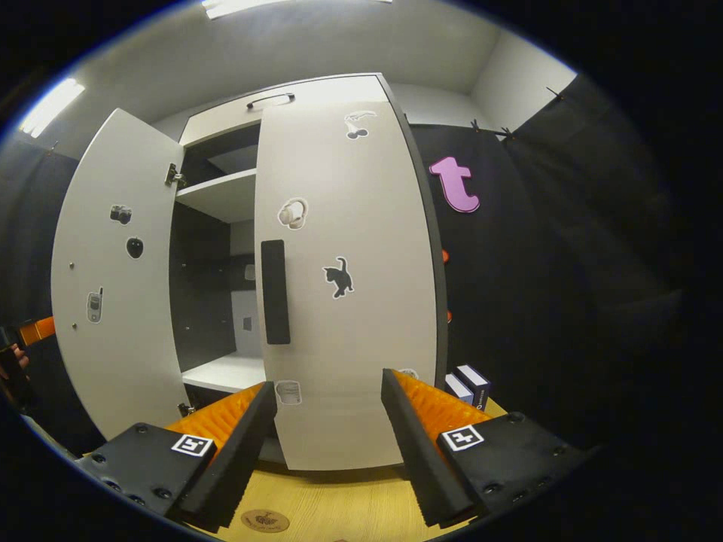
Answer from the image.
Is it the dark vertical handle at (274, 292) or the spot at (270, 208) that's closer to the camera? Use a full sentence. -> Measured from the camera, the closer of the dark vertical handle at (274, 292) and the spot at (270, 208) is the dark vertical handle at (274, 292).
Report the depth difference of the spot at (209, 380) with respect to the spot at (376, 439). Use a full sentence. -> The range offset of the spot at (209, 380) beyond the spot at (376, 439) is 2.6 in.
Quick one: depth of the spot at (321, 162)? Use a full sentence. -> The z-distance from the camera to the spot at (321, 162) is 13.8 in.
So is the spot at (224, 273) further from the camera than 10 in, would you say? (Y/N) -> Y
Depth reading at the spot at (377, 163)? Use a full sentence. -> The camera sees the spot at (377, 163) at a depth of 13.7 in.
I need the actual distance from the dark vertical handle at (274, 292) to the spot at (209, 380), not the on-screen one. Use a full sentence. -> The real-world distance between the dark vertical handle at (274, 292) and the spot at (209, 380) is approximately 11.8 in.
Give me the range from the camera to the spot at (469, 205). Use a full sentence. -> The spot at (469, 205) is at a depth of 33.5 in.
